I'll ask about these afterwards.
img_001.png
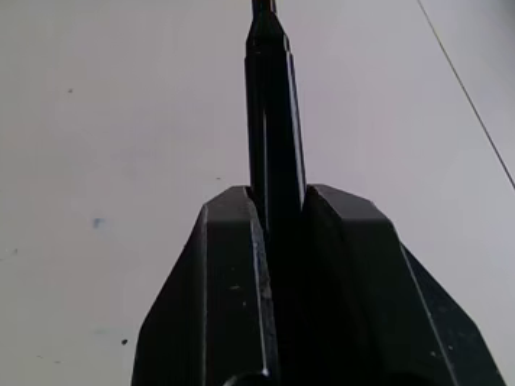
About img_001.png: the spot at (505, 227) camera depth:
10.4 inches
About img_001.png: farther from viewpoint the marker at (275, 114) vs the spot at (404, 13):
the spot at (404, 13)
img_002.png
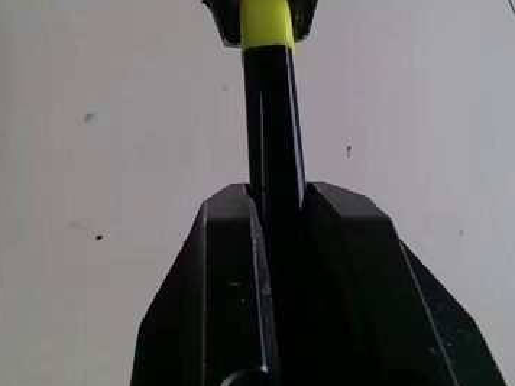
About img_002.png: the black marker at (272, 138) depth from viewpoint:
3.7 inches
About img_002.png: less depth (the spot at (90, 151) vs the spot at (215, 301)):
the spot at (215, 301)
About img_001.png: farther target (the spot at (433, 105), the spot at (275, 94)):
the spot at (433, 105)
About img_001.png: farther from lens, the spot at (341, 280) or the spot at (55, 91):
the spot at (55, 91)
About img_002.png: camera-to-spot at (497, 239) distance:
8.8 inches
